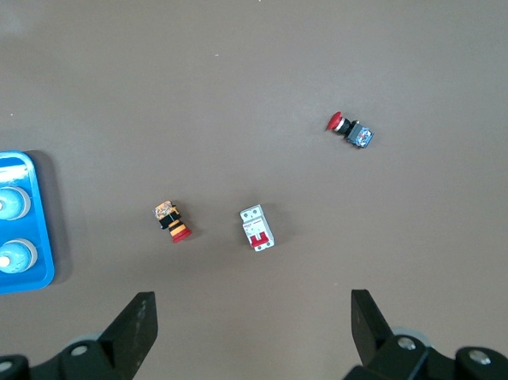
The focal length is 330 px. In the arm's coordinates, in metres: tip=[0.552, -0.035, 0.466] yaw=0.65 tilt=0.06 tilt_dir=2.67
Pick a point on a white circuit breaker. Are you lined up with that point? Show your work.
White circuit breaker: pixel (255, 225)
Where the gripper would land: (273, 191)
Offset right in the image ≈ -0.031 m
Offset up in the image ≈ -0.052 m
Image right, in the arm's axes = (cos(yaw), sin(yaw)) = (cos(0.65), sin(0.65)) = (0.796, 0.605)
Image up, in the arm's axes = (-sin(yaw), cos(yaw)) = (-0.605, 0.796)
Move = offset right * image right + offset up * image up = -0.031 * (0.796, 0.605) + (-0.052) * (-0.605, 0.796) = (0.007, -0.060) m
New position = tip + move = (0.552, -0.035) + (0.007, -0.060) = (0.559, -0.095) m
Length of the move = sqrt(0.007^2 + (-0.060)^2) = 0.060 m
Lined up (within 0.02 m)? 0.060 >= 0.02, so no
